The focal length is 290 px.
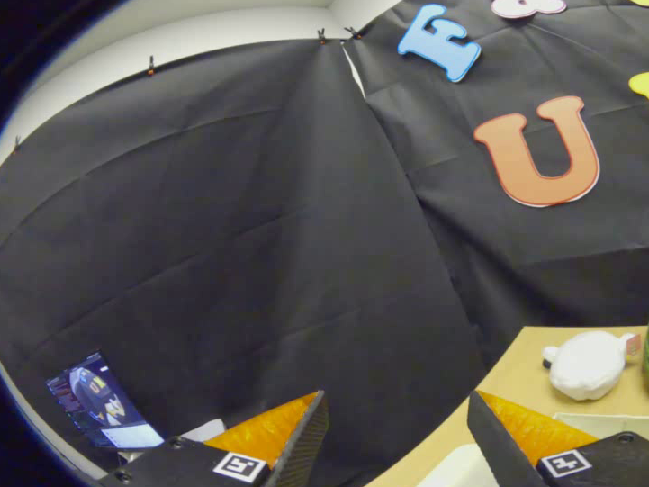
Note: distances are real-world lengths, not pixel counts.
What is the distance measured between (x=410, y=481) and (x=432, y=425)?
620mm

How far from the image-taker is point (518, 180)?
0.63 m

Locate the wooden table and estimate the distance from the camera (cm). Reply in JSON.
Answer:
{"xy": [514, 379], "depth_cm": 47.6}

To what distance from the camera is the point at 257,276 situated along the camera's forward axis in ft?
2.63

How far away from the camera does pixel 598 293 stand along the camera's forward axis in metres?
0.49

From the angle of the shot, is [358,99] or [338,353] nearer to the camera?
[338,353]

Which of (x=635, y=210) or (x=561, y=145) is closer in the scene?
(x=635, y=210)

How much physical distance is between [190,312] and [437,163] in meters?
0.89

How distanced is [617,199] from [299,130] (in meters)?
0.93

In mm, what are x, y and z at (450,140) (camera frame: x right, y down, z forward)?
(357, -368, 769)

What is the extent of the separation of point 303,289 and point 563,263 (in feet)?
2.38

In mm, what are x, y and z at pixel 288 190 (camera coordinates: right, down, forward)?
(-112, -178, 843)

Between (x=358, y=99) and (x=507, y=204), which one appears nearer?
(x=507, y=204)

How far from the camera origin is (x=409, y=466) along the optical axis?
14.00 inches

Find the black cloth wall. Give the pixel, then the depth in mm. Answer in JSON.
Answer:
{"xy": [226, 235], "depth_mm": 800}

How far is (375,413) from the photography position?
31.04 inches

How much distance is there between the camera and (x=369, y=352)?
0.81 meters

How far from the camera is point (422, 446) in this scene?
399 mm

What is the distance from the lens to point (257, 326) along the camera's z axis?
786 mm
